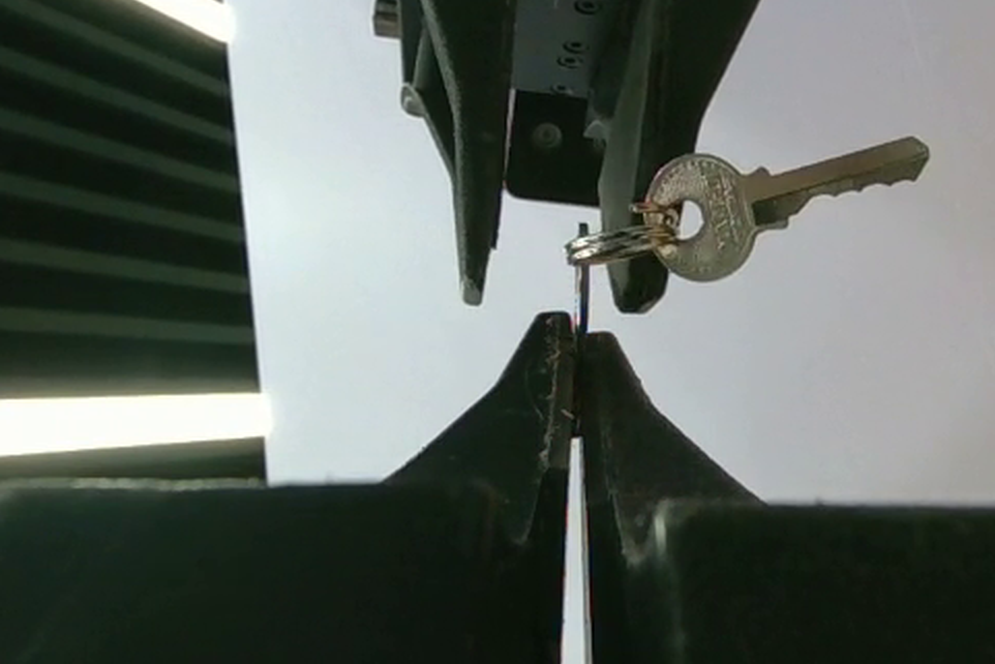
### So is the small key left of the fingers, or right of them?
Right!

### Given the gripper's current pointing direction, how far ahead of the fingertips is the small key?
Around 0.5 centimeters to go.

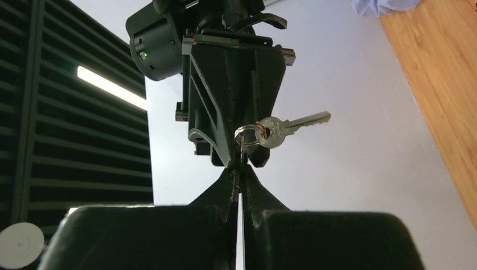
### So is the small key left of the fingers, or right of them?
Right!

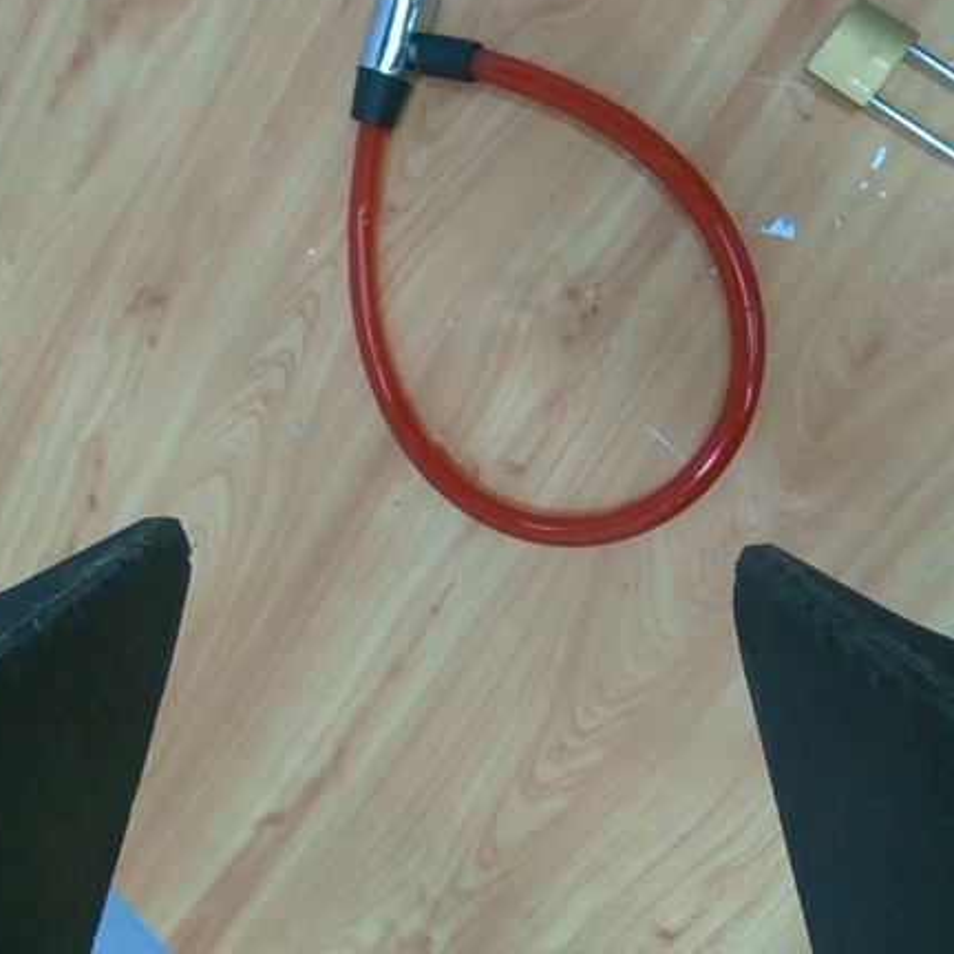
### So is the small brass padlock left of the fingers, or right of them?
Right!

